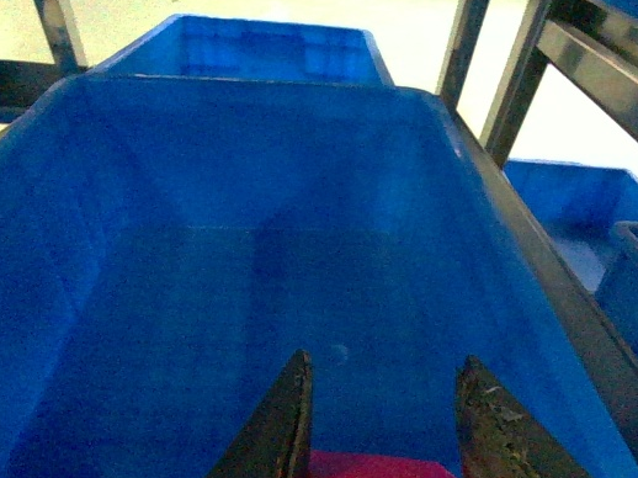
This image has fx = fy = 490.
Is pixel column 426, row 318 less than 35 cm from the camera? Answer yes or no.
no
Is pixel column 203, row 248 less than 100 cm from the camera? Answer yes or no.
yes
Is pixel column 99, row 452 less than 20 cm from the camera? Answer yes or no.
no
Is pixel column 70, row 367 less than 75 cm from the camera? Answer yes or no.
yes
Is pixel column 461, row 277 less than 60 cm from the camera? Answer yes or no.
yes
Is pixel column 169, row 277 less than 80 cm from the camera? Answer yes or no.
yes
